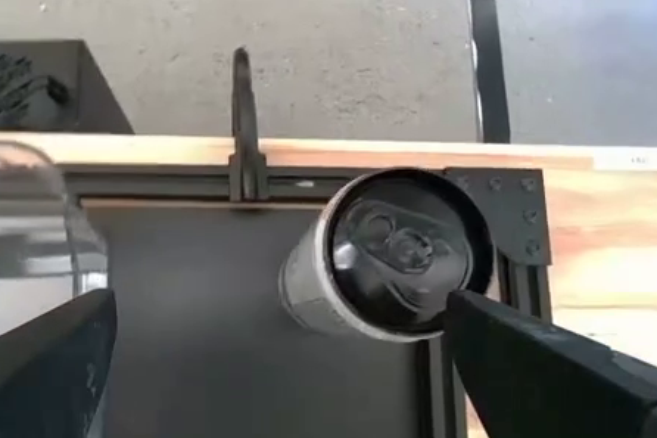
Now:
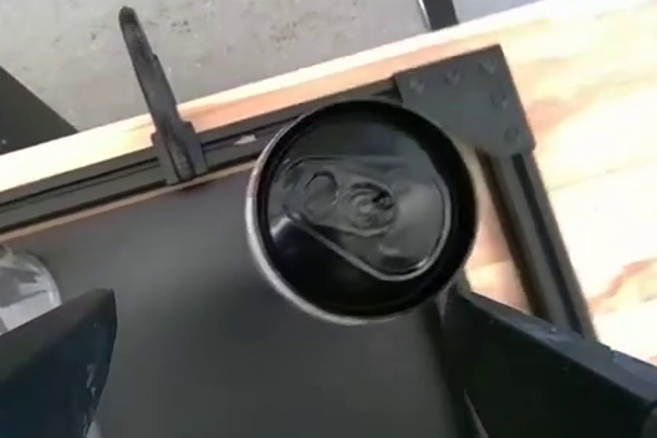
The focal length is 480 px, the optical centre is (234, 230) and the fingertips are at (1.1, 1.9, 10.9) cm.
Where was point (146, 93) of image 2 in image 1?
[238, 121]
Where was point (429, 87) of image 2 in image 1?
[473, 187]
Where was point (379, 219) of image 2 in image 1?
[417, 262]
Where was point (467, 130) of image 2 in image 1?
[495, 232]
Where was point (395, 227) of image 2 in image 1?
[426, 273]
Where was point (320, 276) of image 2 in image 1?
[362, 294]
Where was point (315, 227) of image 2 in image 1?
[369, 253]
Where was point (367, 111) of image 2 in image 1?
[427, 182]
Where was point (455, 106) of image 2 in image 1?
[491, 209]
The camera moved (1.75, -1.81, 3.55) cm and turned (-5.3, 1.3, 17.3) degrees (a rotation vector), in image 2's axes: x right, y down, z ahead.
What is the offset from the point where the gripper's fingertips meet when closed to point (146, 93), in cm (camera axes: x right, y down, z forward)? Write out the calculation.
In image 1: (238, 121)
Lens distortion: small
Without the rotation = (238, 121) rotated by (5.3, -1.3, -17.3) degrees = (187, 79)
Shift in x = 187 − 146 = 41 px
Pixels from centre = 187 − 234 = -47 px
Depth = (focal length × move right − pixels from centre × move ahead) ÷ shift = (480 × 1.75 − (-47) × 3.55) ÷ 41 = (840 − (-166.85)) ÷ 41 = 1006.85 ÷ 41 = 24.6 cm
Right of the camera = (x − centre x) × depth ÷ focal length = (146 − 234) × 24.6 ÷ 480 = -4.5 cm
Down from the camera = (y − centre y) × depth ÷ focal length = (93 − 230) × 24.6 ÷ 480 = -7.0 cm
Offset = (right, down, depth) − fingertips = (-4.5, -7.0, 24.6) − (1.1, 1.9, 10.9) = (-5.6, -8.9, 13.7) cm
Would the fingertips close on that exact spot? no
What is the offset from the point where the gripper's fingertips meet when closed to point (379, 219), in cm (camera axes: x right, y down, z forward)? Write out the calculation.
In image 1: (417, 262)
Lens distortion: small
Without the rotation = (417, 262) rotated by (5.3, -1.3, -17.3) degrees = (400, 164)
Shift in y = 164 − 219 = -55 px
Pixels from centre = 164 − 230 = -66 px
Depth = (focal length × move down − pixels from centre × move ahead) ÷ shift = (480 × (-1.81) − (-66) × 3.55) ÷ (-55) = (-868.8 − (-234.3)) ÷ (-55) = -634.5 ÷ (-55) = 11.5 cm
Right of the camera = (x − centre x) × depth ÷ focal length = (379 − 234) × 11.5 ÷ 480 = 3.5 cm
Down from the camera = (y − centre y) × depth ÷ focal length = (219 − 230) × 11.5 ÷ 480 = -0.3 cm
Offset = (right, down, depth) − fingertips = (3.5, -0.3, 11.5) − (1.1, 1.9, 10.9) = (2.4, -2.2, 0.6) cm
Would the fingertips close on that exact spot? maybe
